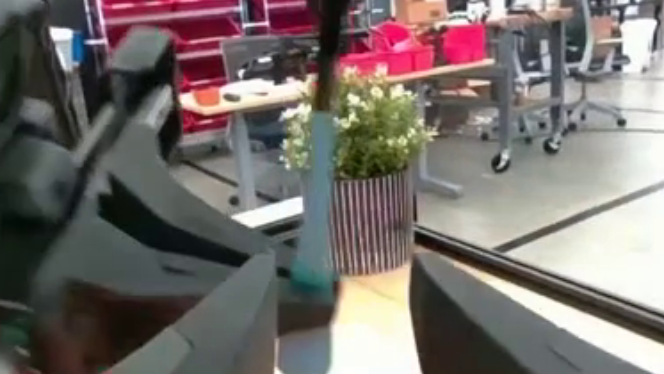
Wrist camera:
**Question:** the depth at the spot at pixel 202,358, in feet? Leave out the unit.
**Answer:** 0.2

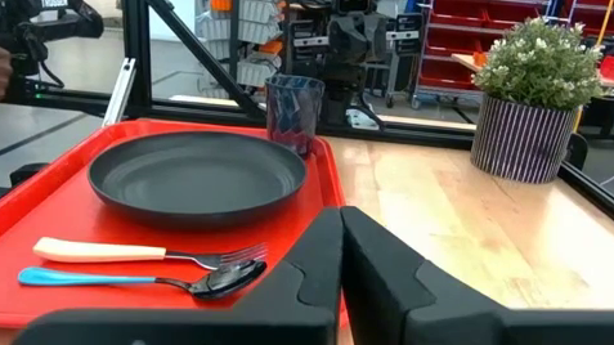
**Question:** the depth at the spot at pixel 559,88, in feet? Leave out the unit.
**Answer:** 1.8

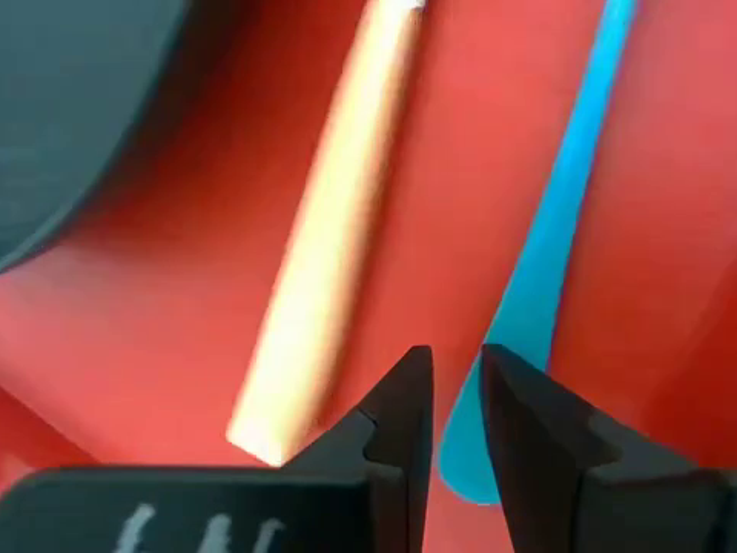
**Question:** the depth at the spot at pixel 433,241, in feet? Leave out the unit.
**Answer:** 0.4

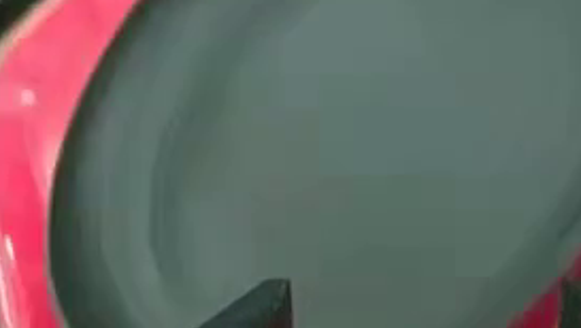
**Question:** the depth at the spot at pixel 484,167, in feet? Leave out the unit.
**Answer:** 0.7

